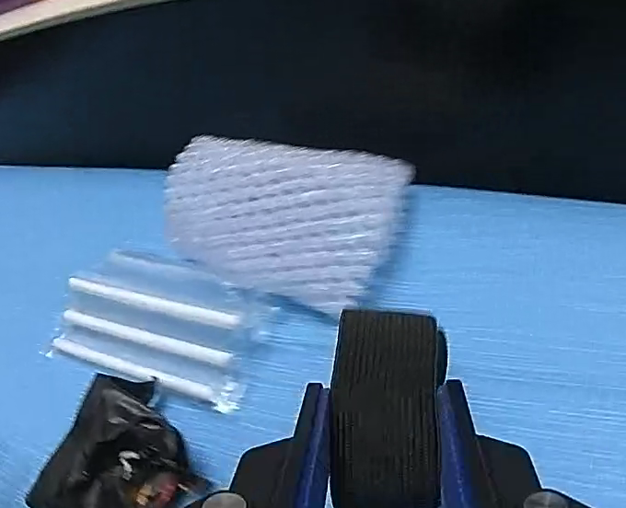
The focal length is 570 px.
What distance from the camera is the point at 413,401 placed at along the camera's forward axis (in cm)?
12.3

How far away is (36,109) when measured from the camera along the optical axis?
0.306 m

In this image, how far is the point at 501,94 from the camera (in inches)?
7.23

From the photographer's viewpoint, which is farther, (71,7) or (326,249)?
(71,7)

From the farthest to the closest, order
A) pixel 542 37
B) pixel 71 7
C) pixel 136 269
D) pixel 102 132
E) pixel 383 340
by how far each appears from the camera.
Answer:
pixel 102 132
pixel 71 7
pixel 136 269
pixel 542 37
pixel 383 340

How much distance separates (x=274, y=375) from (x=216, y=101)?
125mm

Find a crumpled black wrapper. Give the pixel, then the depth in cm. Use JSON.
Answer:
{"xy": [117, 467], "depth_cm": 15.3}

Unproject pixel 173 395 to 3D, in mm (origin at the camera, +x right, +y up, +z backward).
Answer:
(-50, -49, -190)

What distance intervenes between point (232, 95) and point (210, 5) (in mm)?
42

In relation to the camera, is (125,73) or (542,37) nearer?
(542,37)

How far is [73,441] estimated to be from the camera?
16.2 centimetres

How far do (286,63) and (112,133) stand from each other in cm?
12.7

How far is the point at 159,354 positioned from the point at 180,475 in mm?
56

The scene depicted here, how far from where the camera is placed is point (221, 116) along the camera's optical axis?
0.811 feet

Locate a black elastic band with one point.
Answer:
[386,412]

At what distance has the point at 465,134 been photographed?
0.202 metres

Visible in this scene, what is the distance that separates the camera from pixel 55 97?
29.0cm

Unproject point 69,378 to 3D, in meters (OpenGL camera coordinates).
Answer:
(-0.099, -0.049, -0.209)

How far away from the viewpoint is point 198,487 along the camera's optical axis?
157mm
